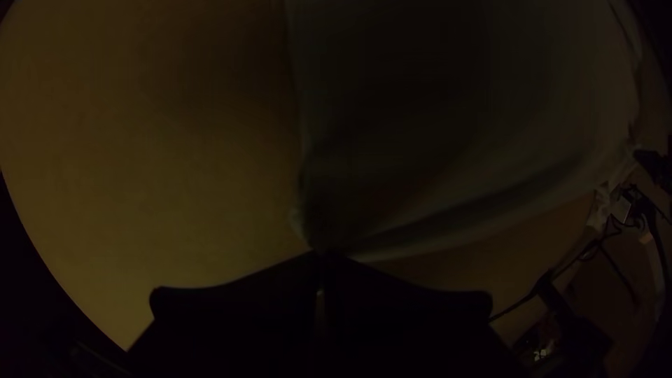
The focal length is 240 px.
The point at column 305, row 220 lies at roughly 11.2 cm from the camera.
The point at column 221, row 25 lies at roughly 7.1 cm from the camera.
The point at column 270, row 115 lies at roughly 9.4 cm from the camera.
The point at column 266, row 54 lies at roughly 8.2 cm from the camera.
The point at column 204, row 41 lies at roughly 7.3 cm from the camera.
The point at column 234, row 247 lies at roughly 12.0 cm from the camera.
